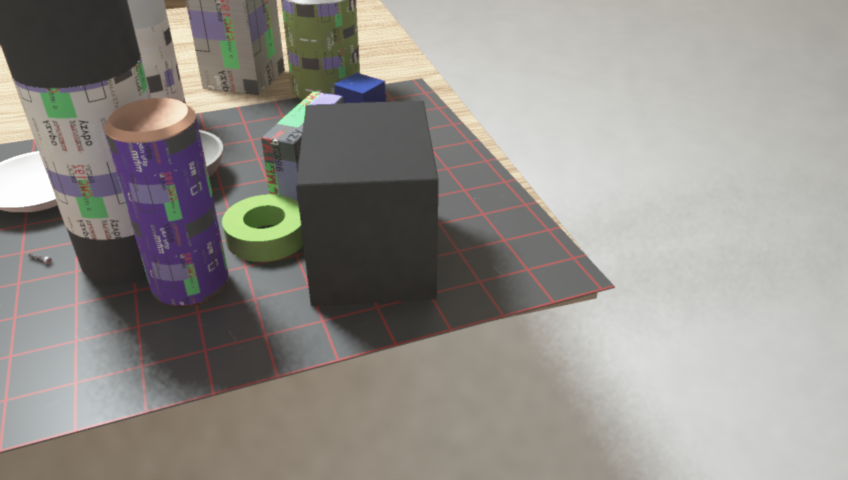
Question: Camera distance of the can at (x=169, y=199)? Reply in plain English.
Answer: Roughly 43.6 centimetres from the viewpoint.

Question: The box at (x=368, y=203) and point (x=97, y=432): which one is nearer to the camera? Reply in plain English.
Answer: The box at (x=368, y=203).

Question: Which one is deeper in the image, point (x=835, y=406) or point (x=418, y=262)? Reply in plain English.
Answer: The more distant is point (x=835, y=406).

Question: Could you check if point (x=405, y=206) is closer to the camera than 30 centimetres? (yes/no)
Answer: no

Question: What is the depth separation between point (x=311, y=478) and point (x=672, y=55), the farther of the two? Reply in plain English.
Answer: Depth difference is 141.5 centimetres.

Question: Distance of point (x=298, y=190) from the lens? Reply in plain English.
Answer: About 43.5 centimetres.

